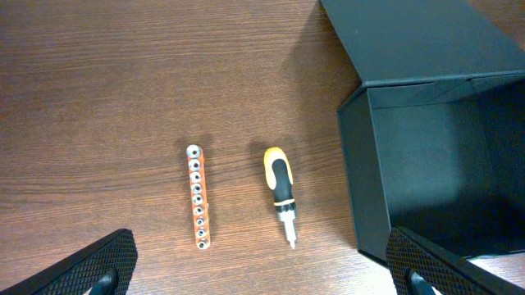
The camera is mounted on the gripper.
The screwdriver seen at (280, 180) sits 20.8 cm from the gripper's fingertips.
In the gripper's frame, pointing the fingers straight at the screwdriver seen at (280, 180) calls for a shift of 2.0 cm to the right and 9.4 cm down.
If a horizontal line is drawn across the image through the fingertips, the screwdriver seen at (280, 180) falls above it.
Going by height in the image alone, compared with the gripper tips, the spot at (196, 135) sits higher.
